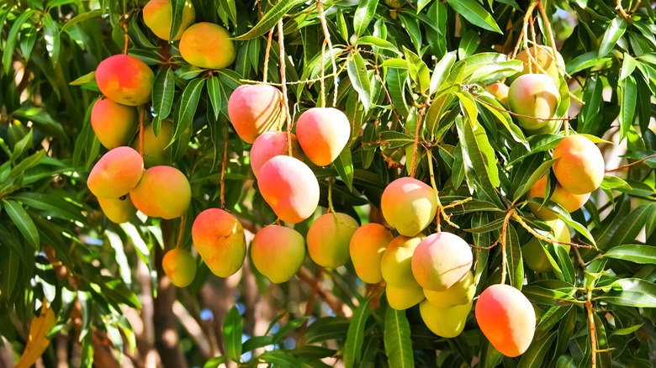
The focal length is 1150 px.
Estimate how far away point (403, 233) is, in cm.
173.1
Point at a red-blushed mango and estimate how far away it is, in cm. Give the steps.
Position in the image: (505, 319)
Endpoints: (491, 286), (521, 354)
Apparent size = √((521 − 491)² + (354 − 286)²) = 74 px
Physical size ≈ 10.8 cm
Depth = focal length × physical size ÷ apparent size = 1150 × 10.8 ÷ 74 = 167.8 cm
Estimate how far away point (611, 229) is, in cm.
217.6
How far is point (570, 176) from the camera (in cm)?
178.9
